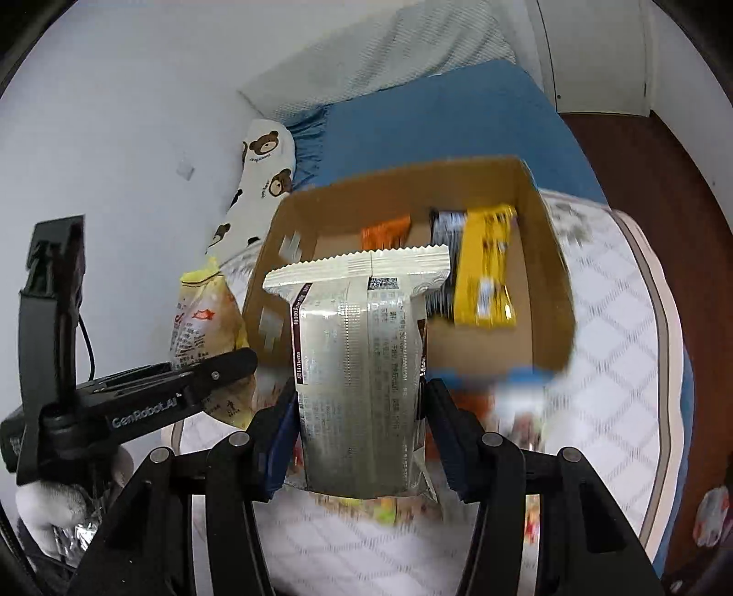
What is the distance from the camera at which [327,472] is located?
0.095m

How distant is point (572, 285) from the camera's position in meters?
0.271

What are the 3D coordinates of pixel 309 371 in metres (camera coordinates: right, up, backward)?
(-0.020, -0.021, -0.095)

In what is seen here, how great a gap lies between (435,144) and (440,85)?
18.85 inches

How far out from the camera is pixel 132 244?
0.782m

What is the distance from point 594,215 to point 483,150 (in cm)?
58.5

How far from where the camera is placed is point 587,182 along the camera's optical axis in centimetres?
56.6

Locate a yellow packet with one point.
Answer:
[488, 271]

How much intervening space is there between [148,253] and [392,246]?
1.017 meters

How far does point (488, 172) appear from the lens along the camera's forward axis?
0.283 meters

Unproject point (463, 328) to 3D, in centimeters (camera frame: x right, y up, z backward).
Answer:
(11.3, -2.2, -31.4)

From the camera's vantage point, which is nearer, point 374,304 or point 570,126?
point 374,304

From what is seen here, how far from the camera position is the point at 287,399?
0.096 metres

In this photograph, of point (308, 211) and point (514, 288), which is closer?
point (514, 288)

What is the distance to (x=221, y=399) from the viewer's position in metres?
0.162

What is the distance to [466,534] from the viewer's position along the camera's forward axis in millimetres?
233

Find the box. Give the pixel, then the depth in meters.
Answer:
(321, 216), 0.402 meters

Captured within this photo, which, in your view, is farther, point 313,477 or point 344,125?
point 344,125

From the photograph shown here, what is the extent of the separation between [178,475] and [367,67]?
5.354 feet

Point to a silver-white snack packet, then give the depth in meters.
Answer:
(360, 367), 0.092 meters
